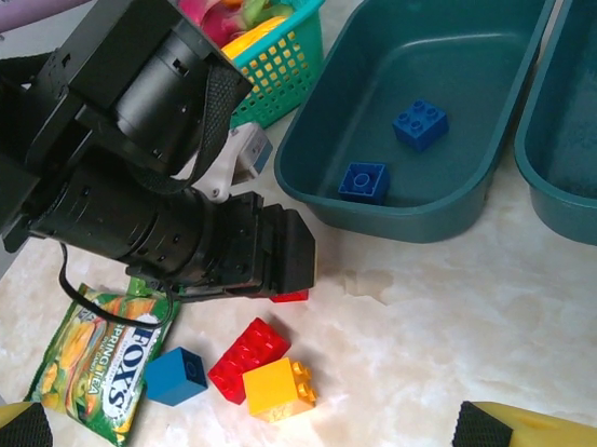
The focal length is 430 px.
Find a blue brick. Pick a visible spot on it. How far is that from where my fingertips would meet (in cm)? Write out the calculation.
Where the fingertips would meet: pixel (254, 424), depth ≈ 9.3 cm
Blue brick: pixel (420, 124), depth ≈ 34.6 cm
Forward = object depth - fingertip depth = 34.6 - 9.3 = 25.3 cm
Right of the fingertips ≈ 13.8 cm
Down from the fingertips ≈ -14.9 cm
Total distance = sqrt(forward^2 + right^2 + down^2) = sqrt(25.3^2 + 13.8^2 + (-14.9)^2) = 32.4 cm
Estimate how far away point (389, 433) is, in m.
0.278
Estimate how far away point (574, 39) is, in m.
0.299
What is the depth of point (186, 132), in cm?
18.8
